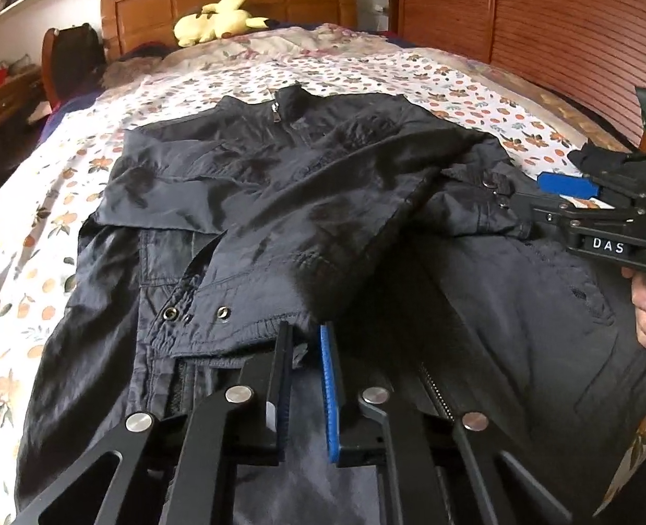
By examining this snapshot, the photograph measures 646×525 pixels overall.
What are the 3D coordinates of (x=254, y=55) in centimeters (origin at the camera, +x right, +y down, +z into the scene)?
(-27.0, -84.2, 109.2)

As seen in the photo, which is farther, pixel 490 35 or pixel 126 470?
pixel 490 35

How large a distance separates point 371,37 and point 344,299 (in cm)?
162.8

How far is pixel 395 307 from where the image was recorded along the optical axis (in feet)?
0.68

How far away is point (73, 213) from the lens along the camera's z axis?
318mm

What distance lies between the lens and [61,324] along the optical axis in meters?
0.18

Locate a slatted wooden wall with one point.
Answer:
[542,5]

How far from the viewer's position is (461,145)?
0.37 meters

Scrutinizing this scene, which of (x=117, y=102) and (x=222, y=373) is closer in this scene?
(x=222, y=373)

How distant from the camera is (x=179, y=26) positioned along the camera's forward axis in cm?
115.8

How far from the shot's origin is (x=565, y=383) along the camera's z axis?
149mm

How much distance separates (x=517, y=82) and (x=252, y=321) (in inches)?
35.01

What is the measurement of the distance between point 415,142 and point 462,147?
0.09 m

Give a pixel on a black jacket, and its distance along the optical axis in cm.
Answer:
(358, 193), 26.5 cm

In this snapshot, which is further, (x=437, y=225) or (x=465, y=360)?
(x=437, y=225)

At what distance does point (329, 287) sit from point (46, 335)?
252 mm

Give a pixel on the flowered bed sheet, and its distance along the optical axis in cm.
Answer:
(47, 225), 29.8 cm

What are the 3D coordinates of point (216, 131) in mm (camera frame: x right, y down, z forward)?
(-164, -204, 450)

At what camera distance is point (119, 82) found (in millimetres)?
994

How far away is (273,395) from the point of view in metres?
0.08
